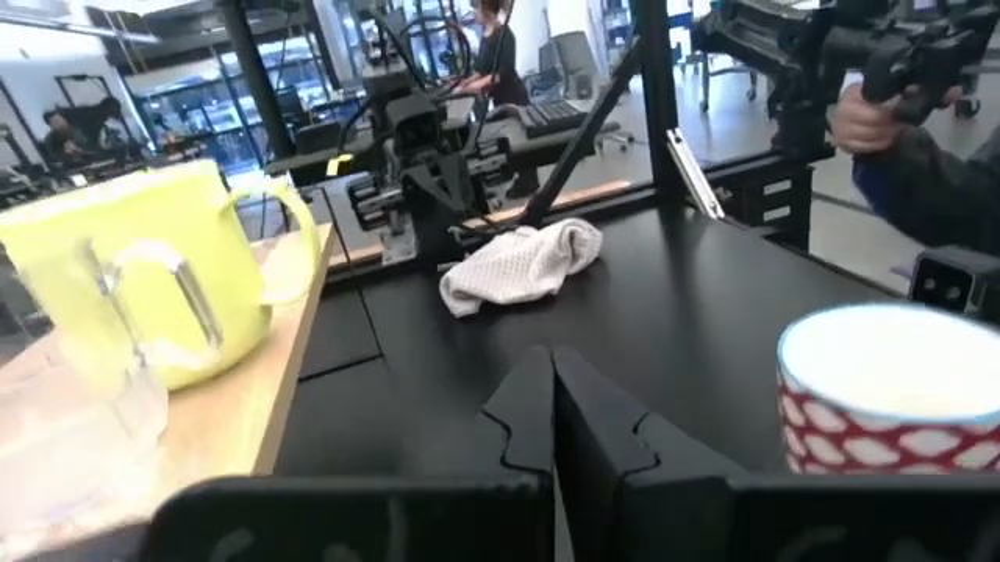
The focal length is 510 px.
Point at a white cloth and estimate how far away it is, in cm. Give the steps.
Location: (516, 272)
Endpoints: (439, 290), (602, 240)
Size in pixels = √((602 − 439)² + (290 − 240)²) = 170 px
Physical size ≈ 20.5 cm
Depth = focal length × physical size / size in pixels = 510 × 20.5 / 170 = 61.5 cm
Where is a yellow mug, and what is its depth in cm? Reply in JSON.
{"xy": [130, 250], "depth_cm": 15.6}
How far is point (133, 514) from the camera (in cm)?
15.9
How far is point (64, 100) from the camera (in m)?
4.072
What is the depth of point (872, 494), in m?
0.035
